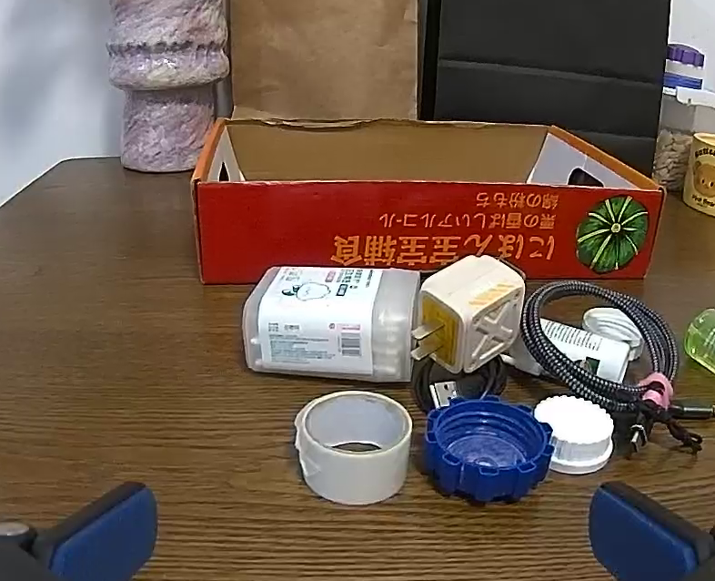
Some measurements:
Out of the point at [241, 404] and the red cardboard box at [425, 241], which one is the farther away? The red cardboard box at [425, 241]
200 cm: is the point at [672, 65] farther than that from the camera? No
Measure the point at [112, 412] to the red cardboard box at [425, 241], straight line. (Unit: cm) 23.2 cm
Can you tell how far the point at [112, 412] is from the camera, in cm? 31.3 cm
